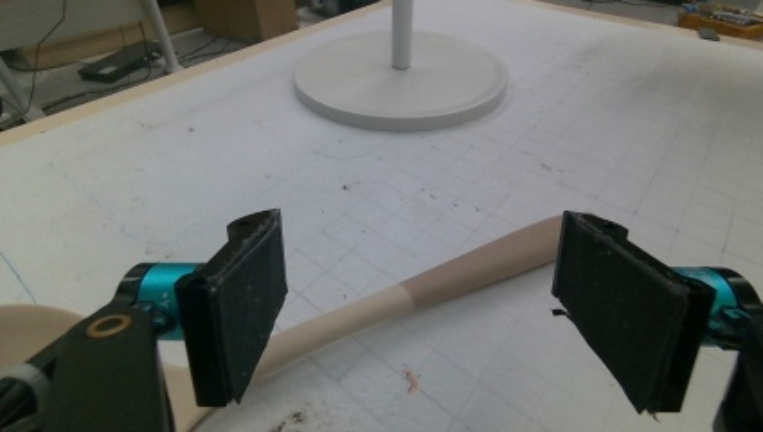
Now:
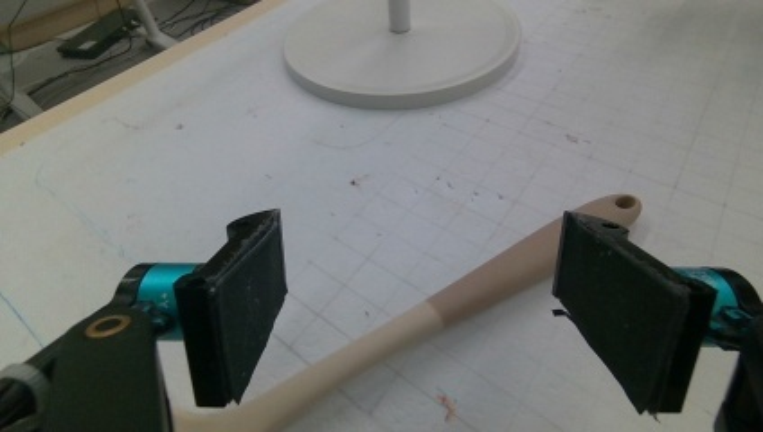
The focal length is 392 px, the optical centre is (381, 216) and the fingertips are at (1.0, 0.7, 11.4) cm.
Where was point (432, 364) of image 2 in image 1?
[401, 343]
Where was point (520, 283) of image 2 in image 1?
[488, 279]
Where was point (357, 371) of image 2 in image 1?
[329, 339]
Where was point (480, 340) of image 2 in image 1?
[447, 326]
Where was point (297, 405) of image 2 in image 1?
[269, 366]
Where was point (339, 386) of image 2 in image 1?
[308, 352]
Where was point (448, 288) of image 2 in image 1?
[422, 275]
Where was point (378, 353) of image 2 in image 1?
[351, 325]
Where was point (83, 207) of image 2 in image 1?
[92, 189]
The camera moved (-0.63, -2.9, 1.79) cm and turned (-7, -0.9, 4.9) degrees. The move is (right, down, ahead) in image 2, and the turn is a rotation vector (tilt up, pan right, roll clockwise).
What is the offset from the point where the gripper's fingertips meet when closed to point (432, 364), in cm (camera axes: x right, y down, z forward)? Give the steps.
Match in image 1: (401, 343)
Lens distortion: small
Corrected for the turn = (401, 343) rotated by (7, 0.9, -4.9) degrees = (415, 290)
Disparity in y = 290 - 364 = -74 px
Pixels from centre = 290 - 216 = 74 px
Depth = (focal length * move down - pixels from centre * move ahead) / disparity = (392 * (-2.9) - 74 * 1.79) / (-74) = (-1136.8 - 132.46) / (-74) = -1269.26 / (-74) = 17.2 cm
Right of the camera = (x - centre x) * depth / focal length = (432 - 381) * 17.2 / 392 = 2.2 cm
Down from the camera = (y - centre y) * depth / focal length = (364 - 216) * 17.2 / 392 = 6.5 cm
From the fingertips = (right, down, depth) - fingertips = (2.2, 6.5, 17.2) - (1.0, 0.7, 11.4) = (1.2, 5.8, 5.8) cm
Would closing now pinch that exact spot? no
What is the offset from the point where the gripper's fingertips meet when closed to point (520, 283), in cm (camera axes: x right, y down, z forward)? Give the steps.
Match in image 1: (488, 279)
Lens distortion: small
Corrected for the turn = (488, 279) rotated by (7, 0.9, -4.9) degrees = (496, 221)
Disparity in y = 221 - 283 = -62 px
Pixels from centre = 221 - 216 = 5 px
Depth = (focal length * move down - pixels from centre * move ahead) / disparity = (392 * (-2.9) - 5 * 1.79) / (-62) = (-1136.8 - 8.95) / (-62) = -1145.75 / (-62) = 18.5 cm
Right of the camera = (x - centre x) * depth / focal length = (520 - 381) * 18.5 / 392 = 6.6 cm
Down from the camera = (y - centre y) * depth / focal length = (283 - 216) * 18.5 / 392 = 3.2 cm
From the fingertips = (right, down, depth) - fingertips = (6.6, 3.2, 18.5) - (1.0, 0.7, 11.4) = (5.6, 2.5, 7.1) cm
Would closing now pinch that exact spot? no
